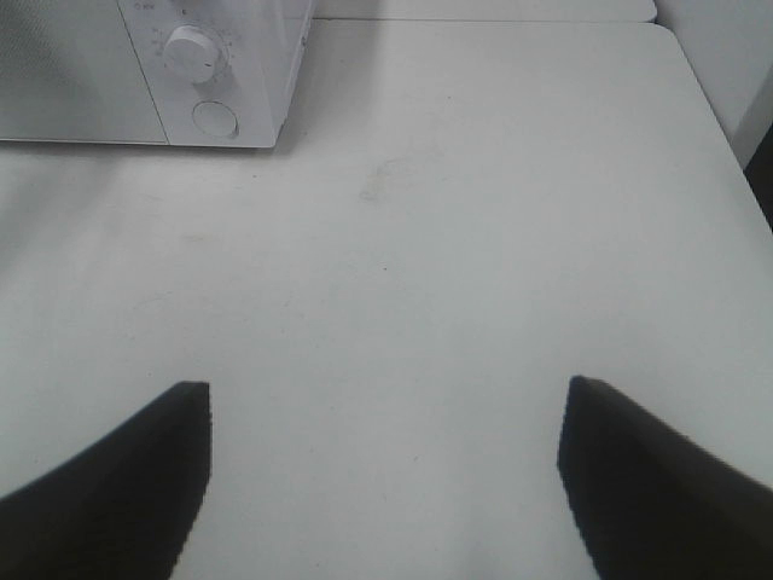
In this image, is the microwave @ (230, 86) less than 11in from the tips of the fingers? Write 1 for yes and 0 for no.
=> 0
